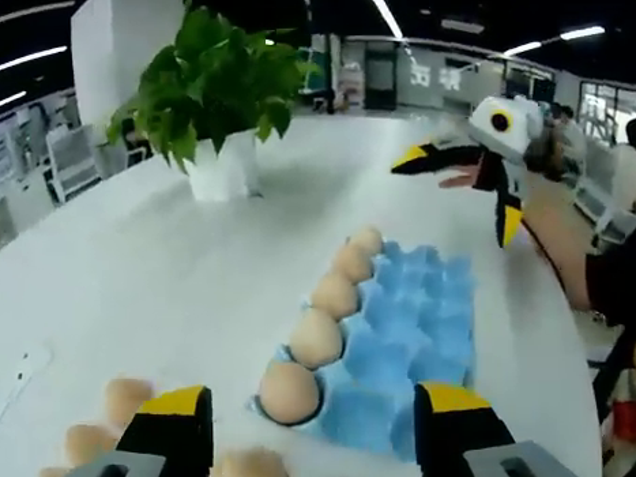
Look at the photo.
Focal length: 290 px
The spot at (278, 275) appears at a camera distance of 333 mm.
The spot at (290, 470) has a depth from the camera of 125 mm.
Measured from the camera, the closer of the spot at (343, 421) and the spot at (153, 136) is the spot at (343, 421).
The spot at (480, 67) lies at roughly 4374 mm from the camera.
